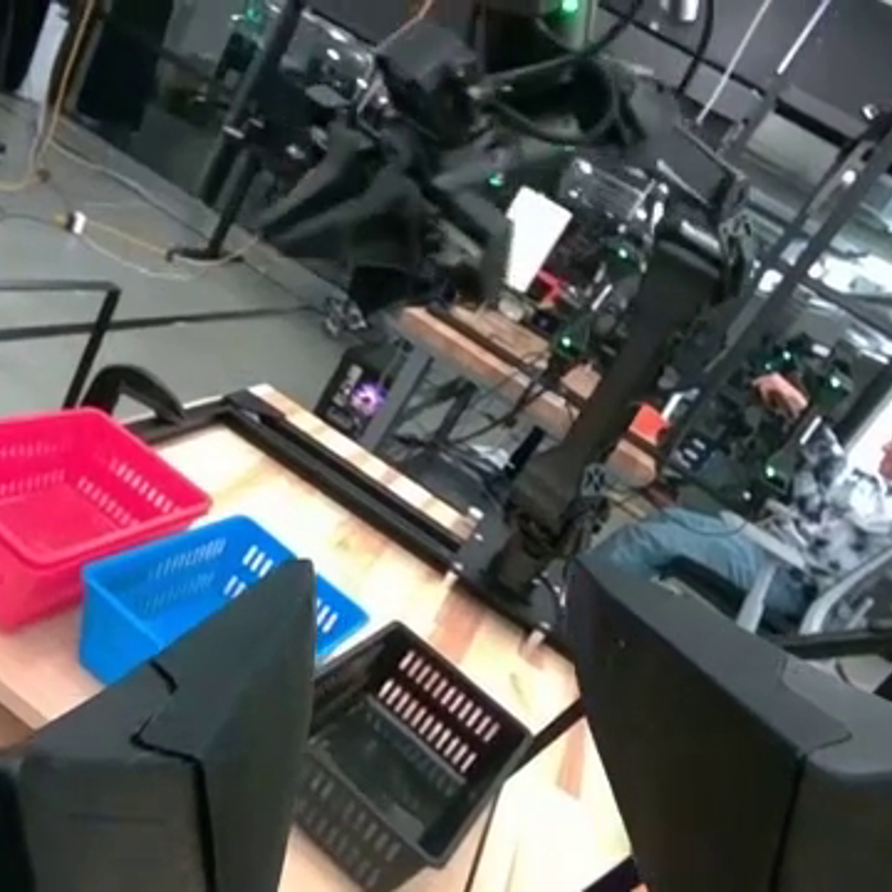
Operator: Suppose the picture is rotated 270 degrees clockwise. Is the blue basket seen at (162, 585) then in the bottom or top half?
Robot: bottom
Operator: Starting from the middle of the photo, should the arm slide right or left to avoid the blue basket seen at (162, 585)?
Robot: right
